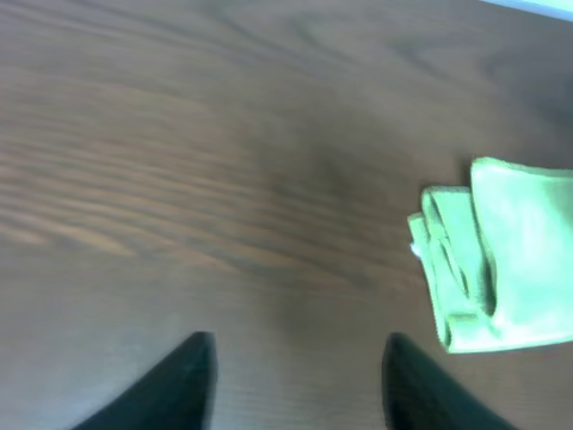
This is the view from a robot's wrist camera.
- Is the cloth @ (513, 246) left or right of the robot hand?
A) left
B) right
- B)
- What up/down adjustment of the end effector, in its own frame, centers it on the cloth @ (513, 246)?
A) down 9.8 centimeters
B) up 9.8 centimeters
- A)
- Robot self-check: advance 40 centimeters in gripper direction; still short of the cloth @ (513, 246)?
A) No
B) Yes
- A)
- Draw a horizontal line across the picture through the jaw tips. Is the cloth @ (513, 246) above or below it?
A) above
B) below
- A)
